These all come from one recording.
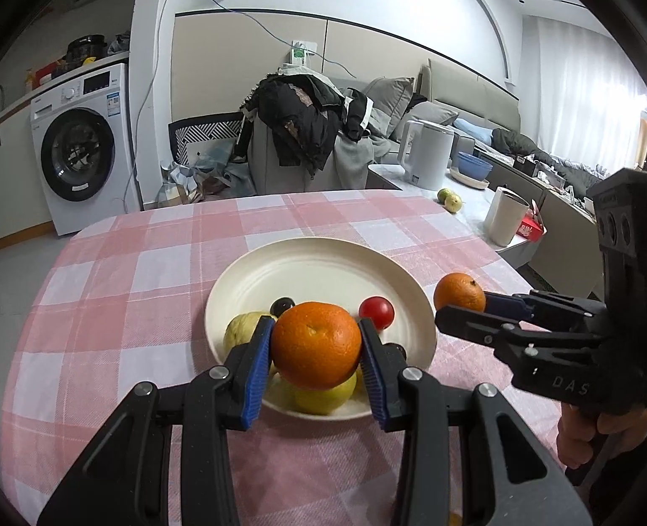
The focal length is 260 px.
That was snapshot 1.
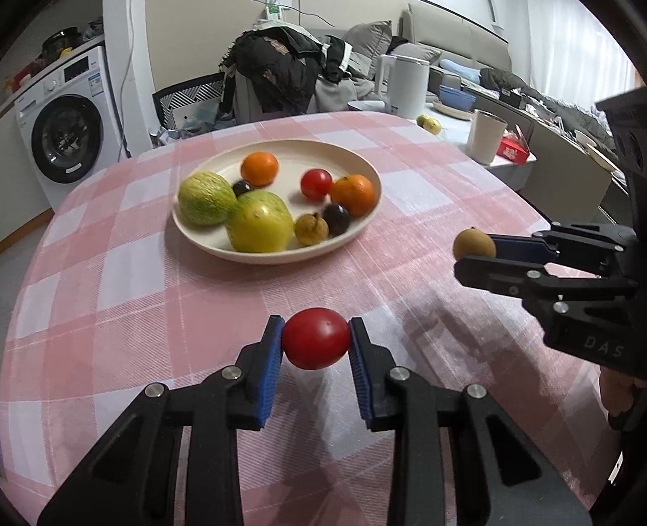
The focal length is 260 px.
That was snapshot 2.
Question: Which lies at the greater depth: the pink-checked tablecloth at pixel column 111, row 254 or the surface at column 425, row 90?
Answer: Of the pink-checked tablecloth at pixel column 111, row 254 and the surface at column 425, row 90, the one sitting further away is the surface at column 425, row 90.

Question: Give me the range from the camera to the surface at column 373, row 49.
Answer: The surface at column 373, row 49 lies at roughly 1199 millimetres from the camera.

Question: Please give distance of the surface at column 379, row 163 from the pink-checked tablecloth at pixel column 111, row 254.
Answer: Measured point to point, the surface at column 379, row 163 and the pink-checked tablecloth at pixel column 111, row 254 are 363 millimetres apart.

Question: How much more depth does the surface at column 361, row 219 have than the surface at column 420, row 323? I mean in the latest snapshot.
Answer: Measured from the camera, the surface at column 361, row 219 sits behind the surface at column 420, row 323 by 60 millimetres.

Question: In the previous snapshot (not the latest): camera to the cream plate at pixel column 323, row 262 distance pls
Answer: The cream plate at pixel column 323, row 262 lies at roughly 316 millimetres from the camera.

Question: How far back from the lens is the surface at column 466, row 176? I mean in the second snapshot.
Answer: The z-distance from the camera to the surface at column 466, row 176 is 336 millimetres.

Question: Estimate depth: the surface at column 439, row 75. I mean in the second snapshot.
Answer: The range from the camera to the surface at column 439, row 75 is 1268 millimetres.

